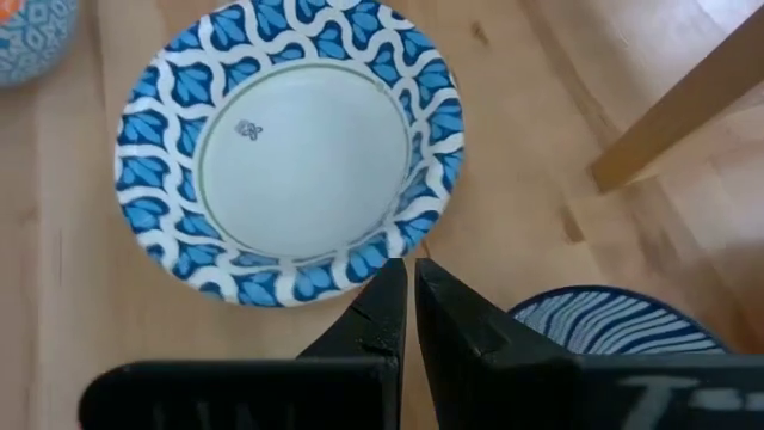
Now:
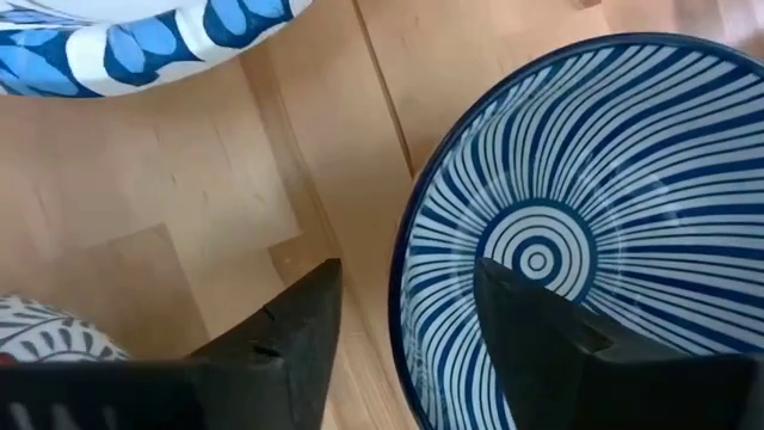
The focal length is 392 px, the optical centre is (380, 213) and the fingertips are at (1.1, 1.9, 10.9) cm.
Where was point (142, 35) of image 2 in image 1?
[313, 277]
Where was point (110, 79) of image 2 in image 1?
[293, 299]
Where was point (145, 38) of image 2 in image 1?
[314, 278]
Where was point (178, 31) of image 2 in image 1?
[332, 275]
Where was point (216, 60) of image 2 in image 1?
[348, 289]
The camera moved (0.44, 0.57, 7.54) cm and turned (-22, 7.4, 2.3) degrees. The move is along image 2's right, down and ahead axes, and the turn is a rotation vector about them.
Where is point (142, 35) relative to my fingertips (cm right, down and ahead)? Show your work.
Match in image 1: (313, 277)
Lens distortion: small
With the camera's turn undone = (313, 277) rotated by (22, -7.4, -2.3) degrees = (257, 128)
Shift in x = 257 - 142 = 115 px
Pixels from centre = 257 - 380 = -123 px
Depth = (focal length * move right - pixels from centre * move ahead) / shift = (392 * 0.44 - (-123) * 7.54) / 115 = (172.48 - (-927.42)) / 115 = 1099.9 / 115 = 9.6 cm
Right of the camera = (x - centre x) * depth / focal length = (142 - 380) * 9.6 / 392 = -5.8 cm
Down from the camera = (y - centre y) * depth / focal length = (35 - 213) * 9.6 / 392 = -4.4 cm
Offset = (right, down, depth) - fingertips = (-5.8, -4.4, 9.6) - (1.1, 1.9, 10.9) = (-6.9, -6.3, -1.3) cm
Is that point where the fingertips would close? no
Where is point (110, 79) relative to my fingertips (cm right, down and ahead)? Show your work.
Match in image 1: (293, 299)
Lens distortion: small
With the camera's turn undone = (293, 299) rotated by (22, -7.4, -2.3) degrees = (239, 151)
Shift in x = 239 - 110 = 129 px
Pixels from centre = 239 - 380 = -141 px
Depth = (focal length * move right - pixels from centre * move ahead) / shift = (392 * 0.44 - (-141) * 7.54) / 129 = (172.48 - (-1063.14)) / 129 = 1235.62 / 129 = 9.6 cm
Right of the camera = (x - centre x) * depth / focal length = (110 - 380) * 9.6 / 392 = -6.6 cm
Down from the camera = (y - centre y) * depth / focal length = (79 - 213) * 9.6 / 392 = -3.3 cm
Offset = (right, down, depth) - fingertips = (-6.6, -3.3, 9.6) - (1.1, 1.9, 10.9) = (-7.7, -5.2, -1.3) cm
Is that point where the fingertips would close? no
